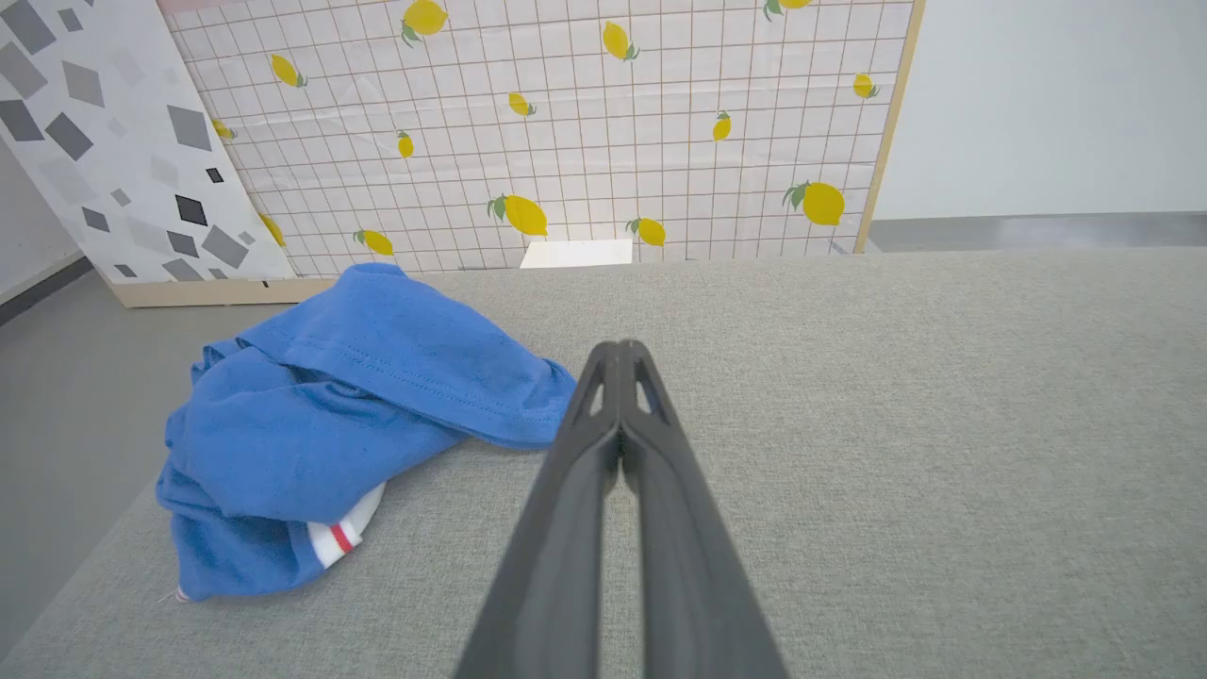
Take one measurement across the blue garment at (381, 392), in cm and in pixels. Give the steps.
Real span ≈ 18.0 cm
Opposite edges: (173, 512), (497, 327)
Span in the image = √((497 - 173)² + (512 - 327)²) = 373 px
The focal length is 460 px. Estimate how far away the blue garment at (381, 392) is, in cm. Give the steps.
Distance from the camera = focal length × real span / span in the image = 460 × 18.0 / 373 = 22.2 cm
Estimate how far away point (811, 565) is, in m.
0.20
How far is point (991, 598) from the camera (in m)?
0.18
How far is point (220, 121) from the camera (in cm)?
84.8
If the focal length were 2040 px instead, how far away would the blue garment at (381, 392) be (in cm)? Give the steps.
Distance from the camera = focal length × real span / span in the image = 2040 × 18.0 / 373 = 98.4 cm
